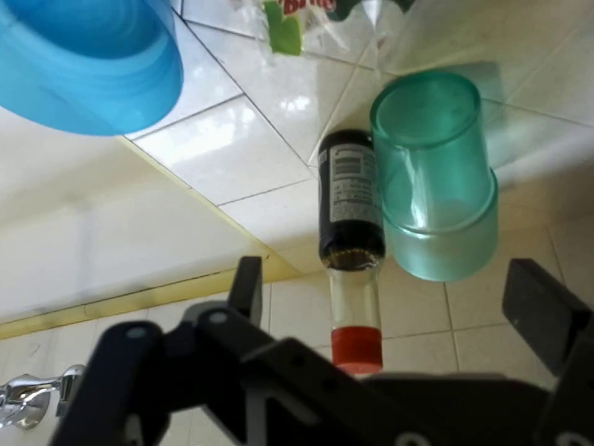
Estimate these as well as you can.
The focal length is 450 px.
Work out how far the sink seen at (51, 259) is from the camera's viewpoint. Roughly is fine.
Its depth is about 0.62 m.
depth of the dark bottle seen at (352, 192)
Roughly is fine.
It's about 0.30 m away.
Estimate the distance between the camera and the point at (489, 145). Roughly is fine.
The camera is 0.35 m from the point at (489, 145).
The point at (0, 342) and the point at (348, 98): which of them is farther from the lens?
That's the point at (0, 342).
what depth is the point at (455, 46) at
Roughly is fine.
0.27 m or so.
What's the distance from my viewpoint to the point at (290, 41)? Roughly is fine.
Roughly 0.25 m.
